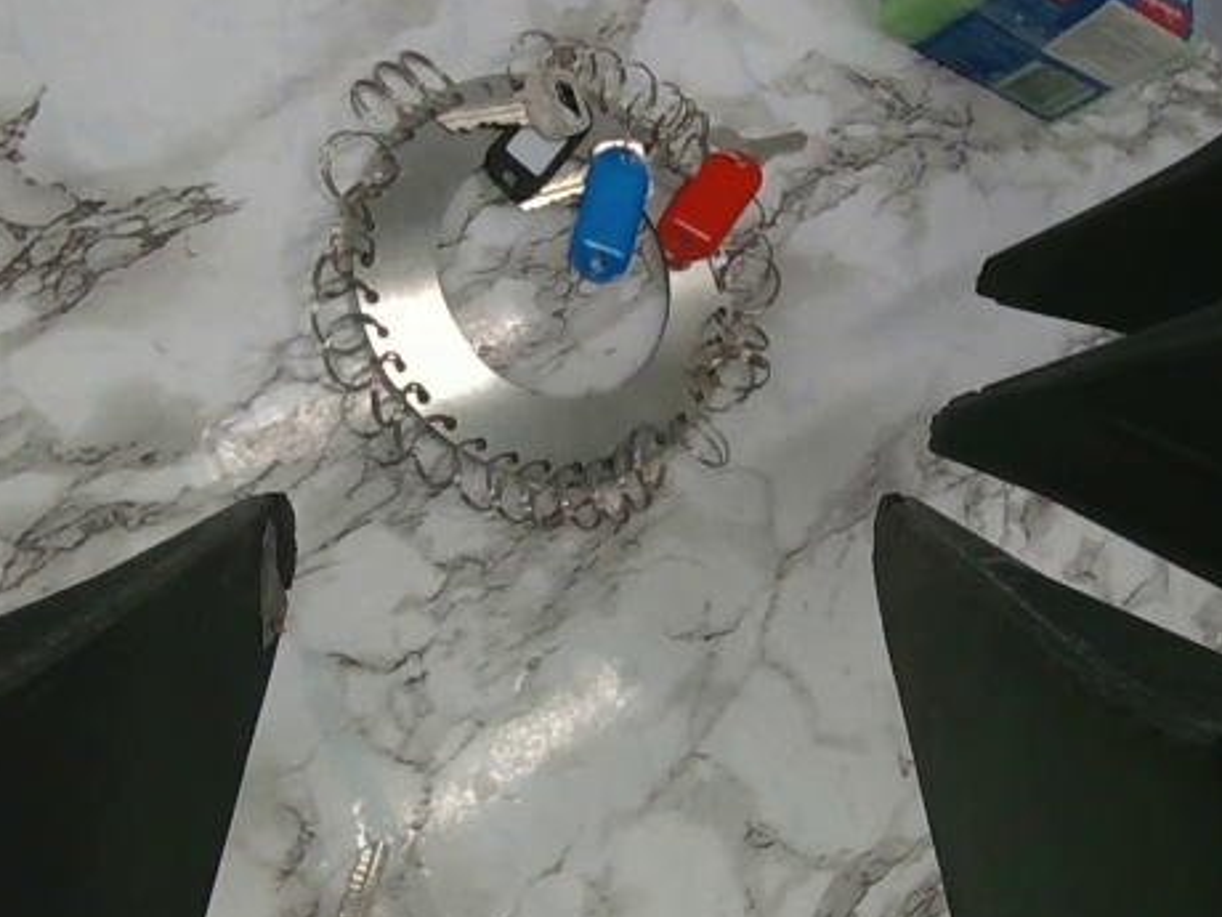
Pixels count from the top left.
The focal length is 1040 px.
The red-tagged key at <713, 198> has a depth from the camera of 15in.
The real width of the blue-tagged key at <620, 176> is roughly 1in.
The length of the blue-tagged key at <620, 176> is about 2in.
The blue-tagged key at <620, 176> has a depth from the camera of 14in.
